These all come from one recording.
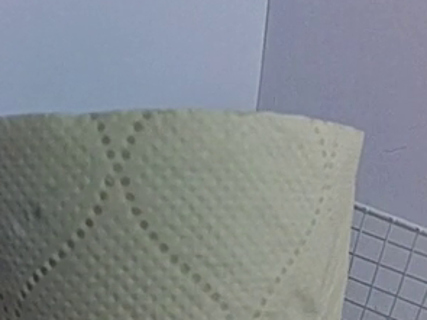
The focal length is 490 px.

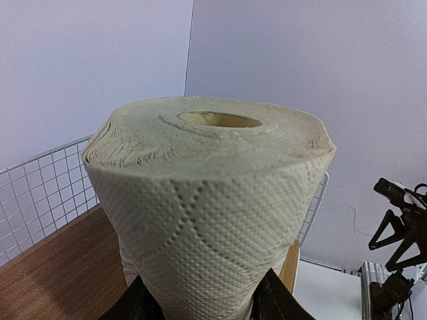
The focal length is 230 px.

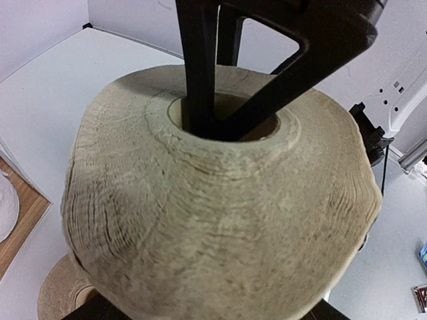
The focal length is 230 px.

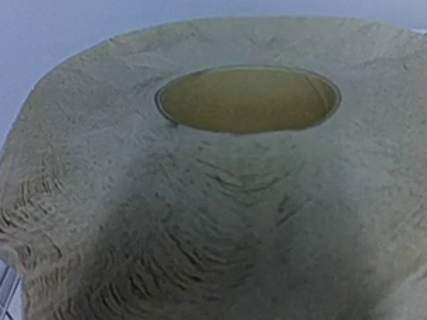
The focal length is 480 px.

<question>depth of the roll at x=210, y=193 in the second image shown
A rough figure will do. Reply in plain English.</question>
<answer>The depth of the roll at x=210, y=193 in the second image shown is 48 mm.</answer>
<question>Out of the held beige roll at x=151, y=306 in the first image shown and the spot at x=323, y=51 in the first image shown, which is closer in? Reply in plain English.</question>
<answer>Between the held beige roll at x=151, y=306 in the first image shown and the spot at x=323, y=51 in the first image shown, the one closer to the camera is the held beige roll at x=151, y=306 in the first image shown.</answer>
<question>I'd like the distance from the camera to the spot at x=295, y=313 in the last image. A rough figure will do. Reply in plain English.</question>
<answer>From the lens, the spot at x=295, y=313 in the last image is about 55 mm away.</answer>
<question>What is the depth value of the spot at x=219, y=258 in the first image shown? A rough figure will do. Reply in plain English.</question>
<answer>Seen from the camera, the spot at x=219, y=258 in the first image shown lies at a depth of 65 mm.</answer>
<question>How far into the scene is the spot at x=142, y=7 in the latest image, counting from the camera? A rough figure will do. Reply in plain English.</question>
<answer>The distance between the lens and the spot at x=142, y=7 in the latest image is 488 mm.</answer>
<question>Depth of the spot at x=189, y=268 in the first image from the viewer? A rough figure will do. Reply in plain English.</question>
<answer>The spot at x=189, y=268 in the first image appears at a camera distance of 64 mm.</answer>
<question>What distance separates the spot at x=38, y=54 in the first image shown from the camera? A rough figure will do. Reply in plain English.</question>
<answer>The depth of the spot at x=38, y=54 in the first image shown is 470 mm.</answer>
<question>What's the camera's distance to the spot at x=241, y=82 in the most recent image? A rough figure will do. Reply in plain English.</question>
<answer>The distance between the lens and the spot at x=241, y=82 in the most recent image is 96 mm.</answer>
